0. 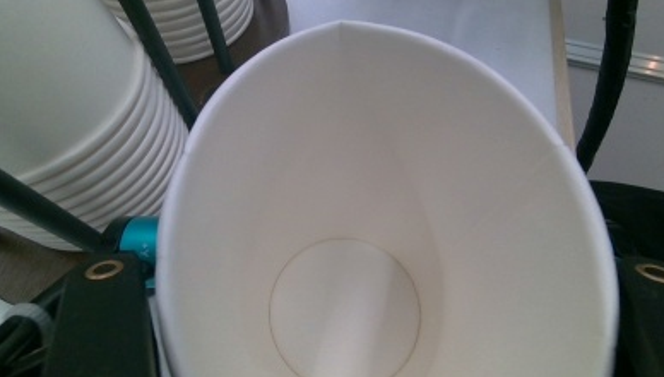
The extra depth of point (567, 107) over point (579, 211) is 11.4 centimeters.
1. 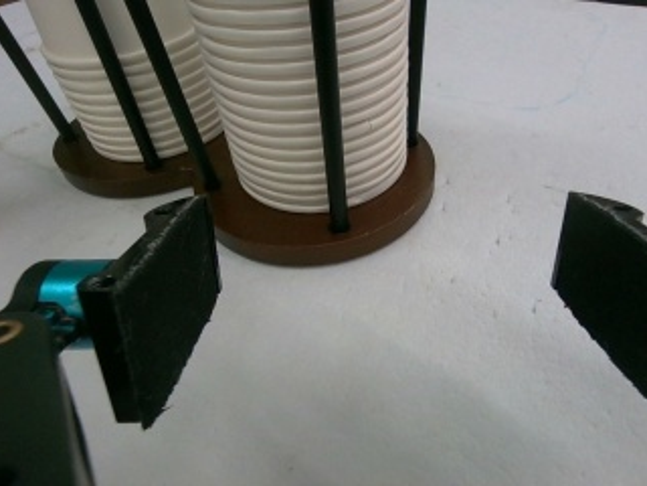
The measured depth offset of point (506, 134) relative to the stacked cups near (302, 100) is 8.0 centimeters.
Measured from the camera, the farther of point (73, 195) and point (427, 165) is point (73, 195).
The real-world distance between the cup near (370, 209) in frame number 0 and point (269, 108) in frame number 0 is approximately 5.4 centimeters.
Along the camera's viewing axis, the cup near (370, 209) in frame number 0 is 12.6 centimeters out.
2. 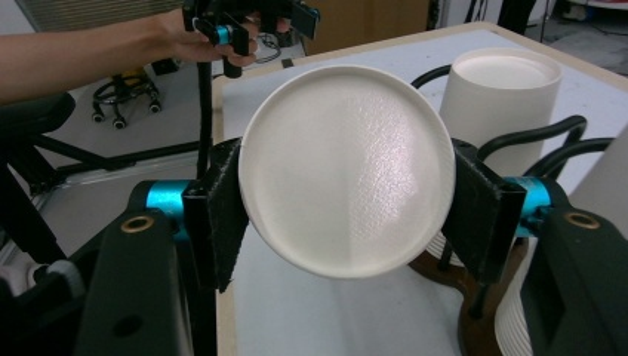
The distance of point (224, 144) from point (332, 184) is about 3.6 centimeters.
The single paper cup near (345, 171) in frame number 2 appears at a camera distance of 9.2 centimeters.
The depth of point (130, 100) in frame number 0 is 11.1 centimeters.
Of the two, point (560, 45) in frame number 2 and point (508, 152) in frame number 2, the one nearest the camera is point (508, 152) in frame number 2.
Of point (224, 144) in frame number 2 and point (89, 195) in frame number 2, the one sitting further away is point (89, 195) in frame number 2.
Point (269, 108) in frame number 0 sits 8.7 centimeters from the camera.
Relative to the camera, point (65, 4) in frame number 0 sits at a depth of 9.0 centimeters.
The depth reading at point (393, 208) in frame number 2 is 9.1 centimeters.
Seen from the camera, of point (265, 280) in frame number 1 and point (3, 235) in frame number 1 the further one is point (3, 235) in frame number 1.
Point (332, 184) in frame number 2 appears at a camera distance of 9.2 centimeters.
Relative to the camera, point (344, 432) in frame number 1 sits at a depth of 12.0 centimeters.
